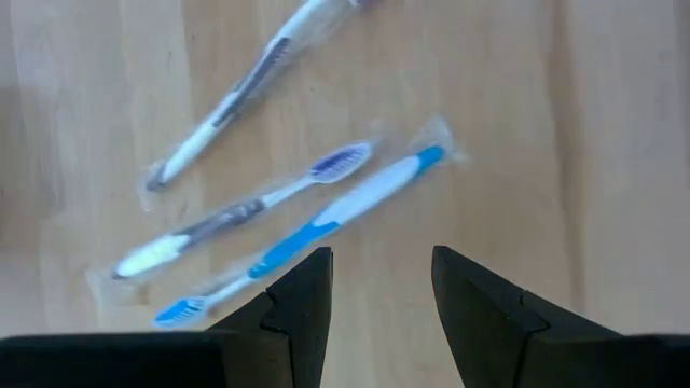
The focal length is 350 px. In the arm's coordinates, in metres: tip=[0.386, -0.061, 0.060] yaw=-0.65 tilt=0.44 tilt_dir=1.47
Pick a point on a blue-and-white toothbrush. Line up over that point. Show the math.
Blue-and-white toothbrush: pixel (382, 184)
Going straight down, the gripper lands at: (400, 238)
Offset right in the image ≈ -0.008 m
Offset up in the image ≈ 0.027 m
Image right, in the arm's axes = (cos(yaw), sin(yaw)) = (cos(-0.65), sin(-0.65)) = (0.796, -0.605)
Image up, in the arm's axes = (-sin(yaw), cos(yaw)) = (0.605, 0.796)
Move = offset right × image right + offset up × image up = -0.008 × (0.796, -0.605) + 0.027 × (0.605, 0.796) = (0.010, 0.026) m
Target = tip + move = (0.386, -0.061) + (0.010, 0.026) = (0.396, -0.035) m
Distance to move = √(0.010² + 0.026²) = 0.028 m
Lined up before the move (within 0.02 m)? 0.028 ≥ 0.02, so no
